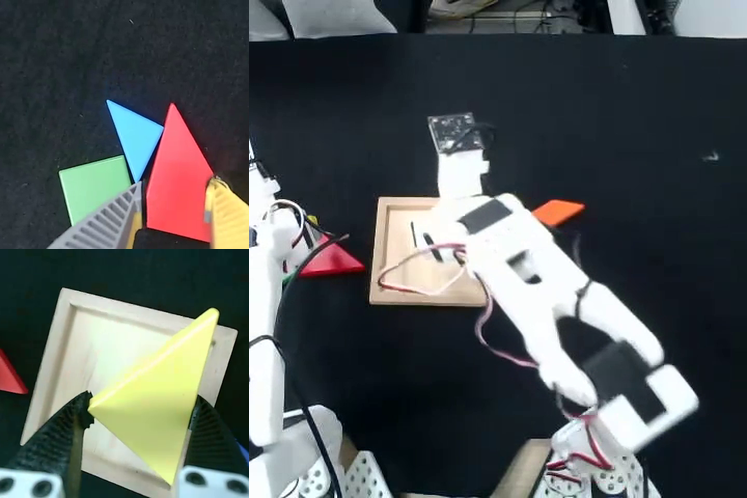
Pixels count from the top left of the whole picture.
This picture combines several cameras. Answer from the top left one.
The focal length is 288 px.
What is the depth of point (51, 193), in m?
0.16
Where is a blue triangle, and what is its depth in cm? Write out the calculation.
Location: (133, 134)
Edges: (120, 141), (162, 126)
Size in the image = √((162 - 120)² + (141 - 126)²) = 45 px
Physical size ≈ 2.4 cm
Distance from the camera = focal length × physical size / size in the image = 288 × 2.4 / 45 = 15.4 cm
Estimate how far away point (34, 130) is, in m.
0.16
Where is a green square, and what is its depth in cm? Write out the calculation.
Location: (94, 187)
Edges: (65, 198), (129, 181)
Size in the image = √((129 - 65)² + (198 - 181)²) = 66 px
Physical size ≈ 3.5 cm
Distance from the camera = focal length × physical size / size in the image = 288 × 3.5 / 66 = 15.3 cm
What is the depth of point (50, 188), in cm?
15.8
